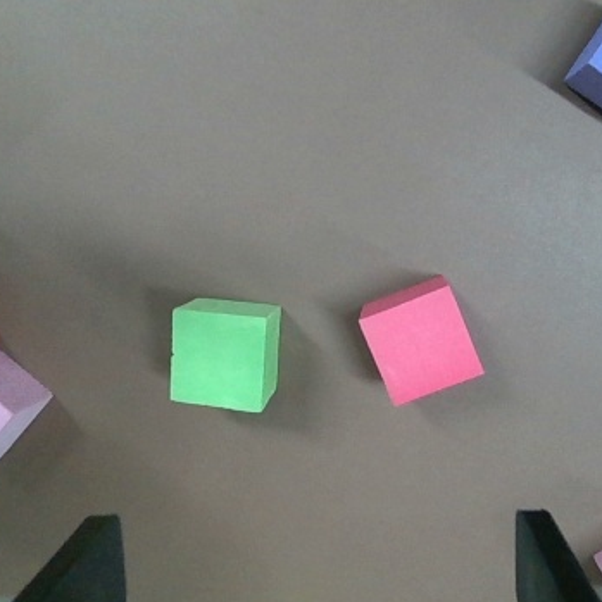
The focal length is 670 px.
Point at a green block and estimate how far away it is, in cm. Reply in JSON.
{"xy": [225, 338], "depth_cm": 41.1}
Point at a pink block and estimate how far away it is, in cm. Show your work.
Pixel: (416, 333)
Endpoints: (375, 359), (464, 323)
Size in the image = sqrt((464 - 375)^2 + (359 - 323)^2) = 96 px
Physical size ≈ 5.9 cm
Distance = focal length * physical size / size in the image = 670 * 5.9 / 96 = 41.2 cm
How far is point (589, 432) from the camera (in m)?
0.468
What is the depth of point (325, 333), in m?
0.470
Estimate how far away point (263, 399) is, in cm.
41.8
